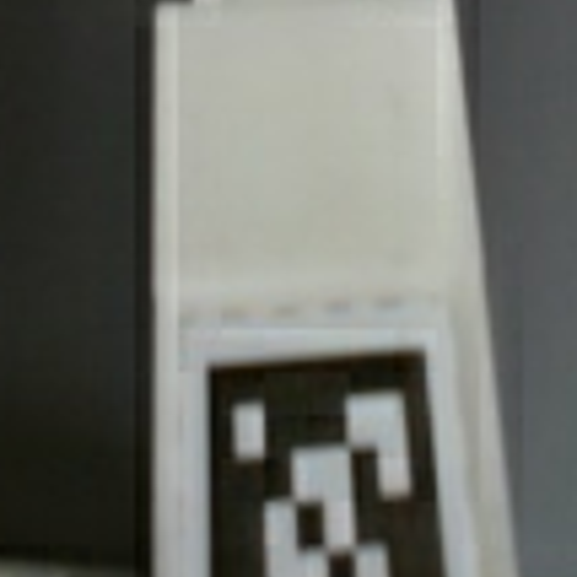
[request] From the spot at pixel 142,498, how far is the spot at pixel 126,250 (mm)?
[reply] 36 millimeters
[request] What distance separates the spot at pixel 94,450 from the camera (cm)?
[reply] 21.6 centimeters
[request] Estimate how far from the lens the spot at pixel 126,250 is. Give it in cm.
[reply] 21.1 centimeters
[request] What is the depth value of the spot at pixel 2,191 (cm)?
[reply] 20.6 centimeters
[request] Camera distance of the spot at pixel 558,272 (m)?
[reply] 0.223 meters
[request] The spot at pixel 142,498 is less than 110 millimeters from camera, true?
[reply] No
